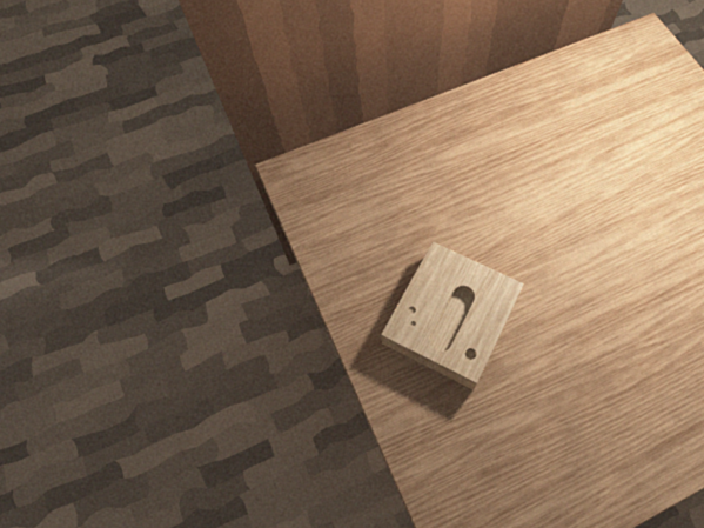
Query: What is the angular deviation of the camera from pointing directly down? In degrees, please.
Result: About 25°.
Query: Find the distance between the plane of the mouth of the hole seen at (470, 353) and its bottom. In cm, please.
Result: About 1 cm.
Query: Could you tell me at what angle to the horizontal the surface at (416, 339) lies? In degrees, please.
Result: About 0°.
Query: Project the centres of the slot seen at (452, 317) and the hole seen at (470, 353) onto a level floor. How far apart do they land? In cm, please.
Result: About 6 cm.
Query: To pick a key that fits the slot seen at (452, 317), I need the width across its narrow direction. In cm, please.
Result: About 3 cm.
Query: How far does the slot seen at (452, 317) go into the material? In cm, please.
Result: About 2 cm.
